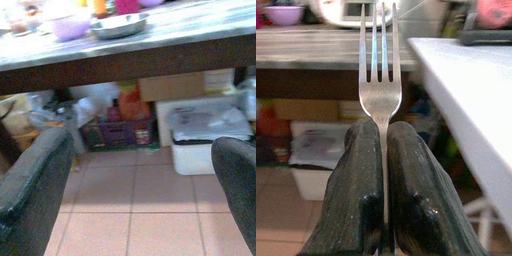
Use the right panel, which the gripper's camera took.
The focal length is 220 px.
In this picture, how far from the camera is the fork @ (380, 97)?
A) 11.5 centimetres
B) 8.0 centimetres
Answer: A) 11.5 centimetres
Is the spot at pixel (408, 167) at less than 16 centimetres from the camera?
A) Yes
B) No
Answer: A) Yes
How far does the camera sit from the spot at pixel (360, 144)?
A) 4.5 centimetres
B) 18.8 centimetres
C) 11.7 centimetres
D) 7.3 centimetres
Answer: D) 7.3 centimetres
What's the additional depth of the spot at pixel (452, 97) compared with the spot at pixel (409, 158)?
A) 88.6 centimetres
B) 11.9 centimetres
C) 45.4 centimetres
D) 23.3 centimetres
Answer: D) 23.3 centimetres
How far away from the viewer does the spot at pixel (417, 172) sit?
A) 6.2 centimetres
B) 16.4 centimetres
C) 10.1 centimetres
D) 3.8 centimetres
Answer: A) 6.2 centimetres
